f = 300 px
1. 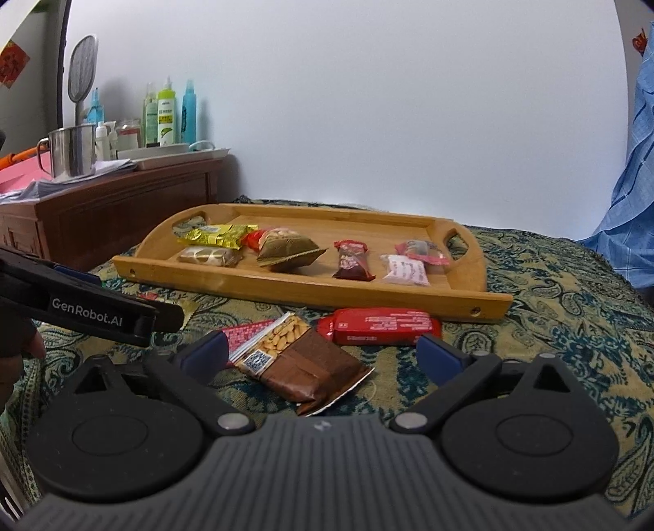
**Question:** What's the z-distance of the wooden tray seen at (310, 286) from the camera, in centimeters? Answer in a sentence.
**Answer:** In camera coordinates, the wooden tray seen at (310, 286) has a depth of 23.5 cm.

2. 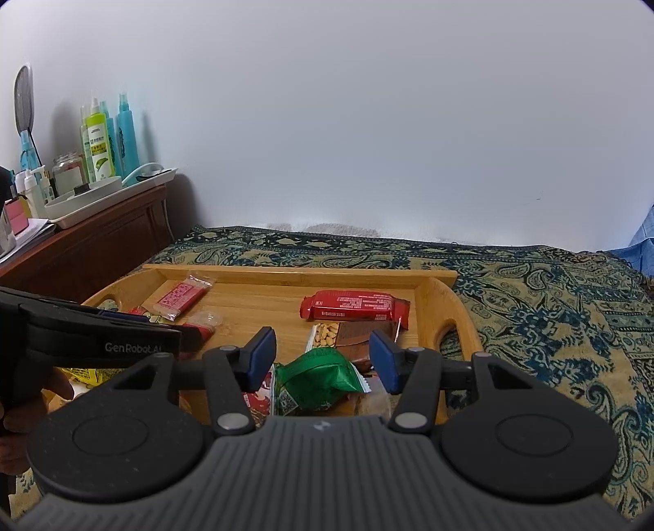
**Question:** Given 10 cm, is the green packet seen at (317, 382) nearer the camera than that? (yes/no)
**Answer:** no

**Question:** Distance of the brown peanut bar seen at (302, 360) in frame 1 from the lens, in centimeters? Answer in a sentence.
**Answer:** The brown peanut bar seen at (302, 360) in frame 1 lies at roughly 17.3 cm from the camera.

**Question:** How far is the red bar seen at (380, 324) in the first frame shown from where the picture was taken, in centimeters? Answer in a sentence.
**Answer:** The red bar seen at (380, 324) in the first frame shown lies at roughly 20.4 cm from the camera.

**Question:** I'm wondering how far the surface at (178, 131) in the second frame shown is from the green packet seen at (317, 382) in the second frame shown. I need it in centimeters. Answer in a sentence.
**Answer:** Measured point to point, the green packet seen at (317, 382) in the second frame shown and the surface at (178, 131) in the second frame shown are 60.4 cm apart.

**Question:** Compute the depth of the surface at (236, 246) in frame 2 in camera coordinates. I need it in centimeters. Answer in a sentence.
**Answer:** The surface at (236, 246) in frame 2 has a depth from the camera of 45.8 cm.

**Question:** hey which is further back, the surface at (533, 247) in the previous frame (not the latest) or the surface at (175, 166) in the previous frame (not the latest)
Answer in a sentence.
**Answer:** Between the surface at (175, 166) in the previous frame (not the latest) and the surface at (533, 247) in the previous frame (not the latest), the one that lies farther from the camera is the surface at (175, 166) in the previous frame (not the latest).

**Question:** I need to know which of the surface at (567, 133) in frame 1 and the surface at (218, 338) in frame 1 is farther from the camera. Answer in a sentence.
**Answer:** Given the surface at (567, 133) in frame 1 and the surface at (218, 338) in frame 1, the farther one from the lens is the surface at (567, 133) in frame 1.

